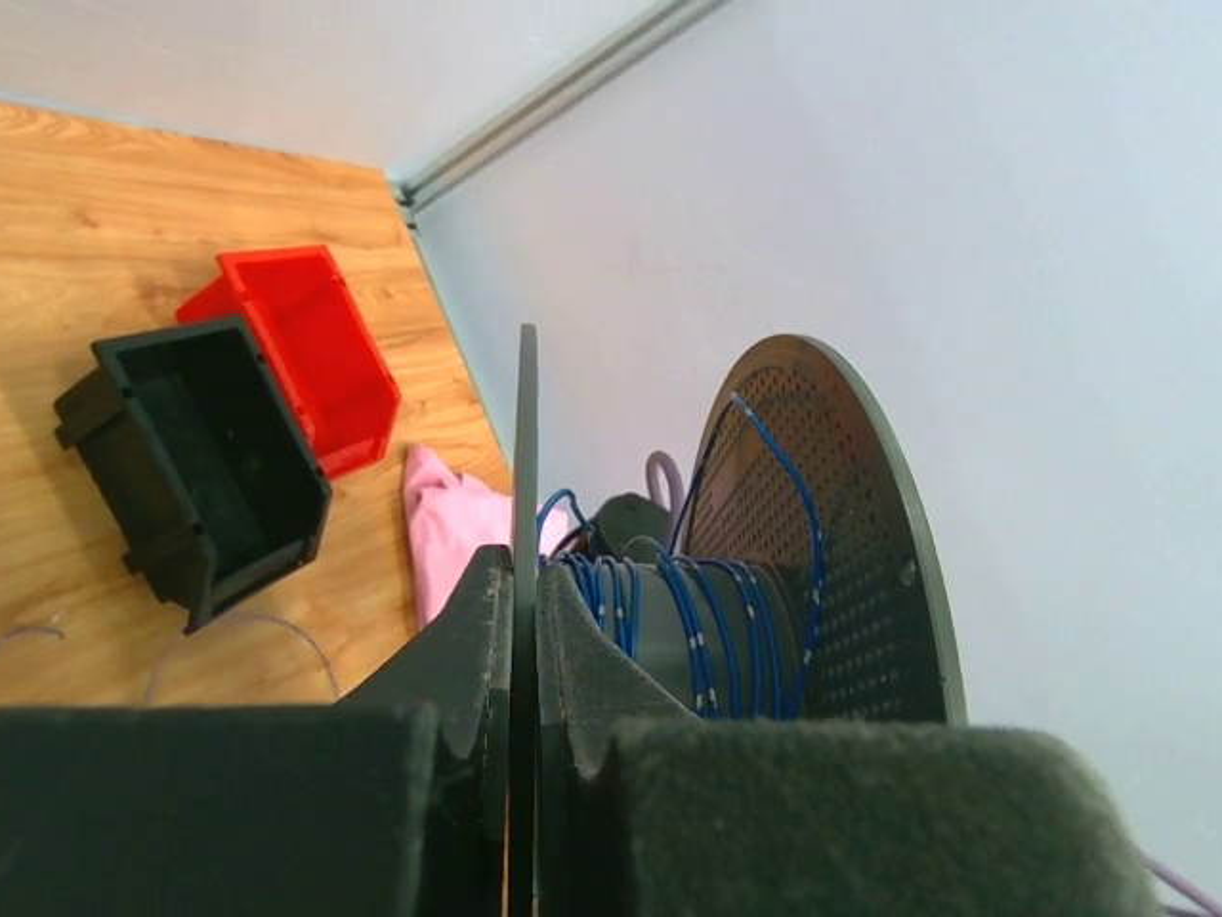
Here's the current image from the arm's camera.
Input: Suppose the left side of the image were blacked out. Would the red bin at (279,287) be hidden?
Output: yes
Input: Would a gripper starting at the left edge of the image have more or less risk of hitting the black bin at (235,497) than one at the right edge?
Output: more
Input: In the picture, is moving to the red bin at (279,287) from the centre a move towards or away from the left edge?
Output: towards
